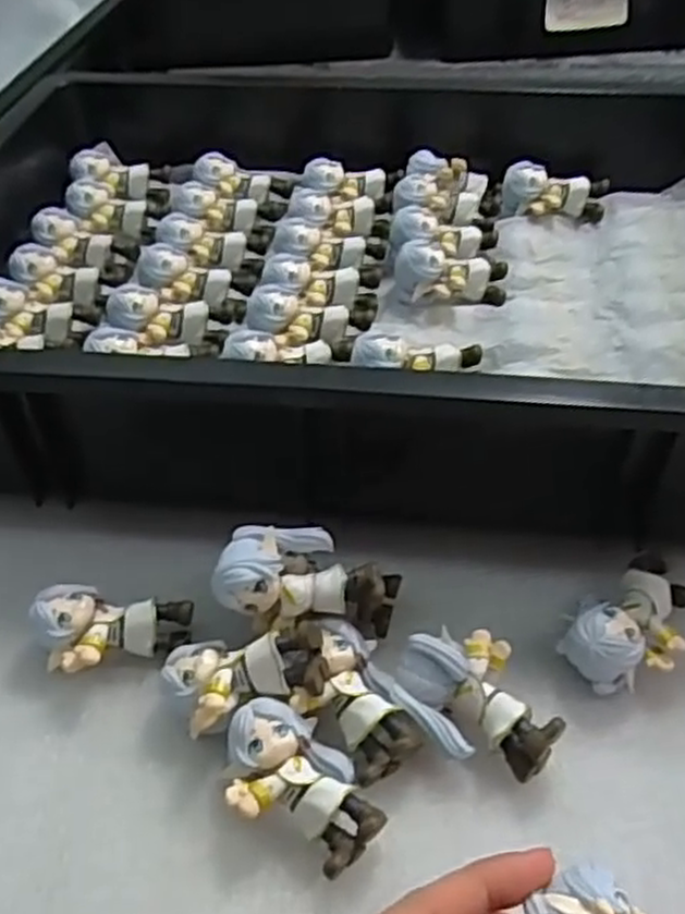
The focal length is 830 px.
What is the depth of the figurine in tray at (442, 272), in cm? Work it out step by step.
Edges: (391, 267), (508, 271)
Real size ≈ 6.3 cm
Apparent size = sqrt((508 - 391)^2 + (271 - 267)^2) = 117 px
Depth = focal length * real size / apparent size = 830 * 6.3 / 117 = 44.7 cm
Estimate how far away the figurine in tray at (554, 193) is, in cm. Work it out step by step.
Edges: (501, 185), (607, 191)
Real size ≈ 6.5 cm
Apparent size = sqrt((607 - 501)^2 + (191 - 185)^2) = 106 px
Depth = focal length * real size / apparent size = 830 * 6.5 / 106 = 50.9 cm
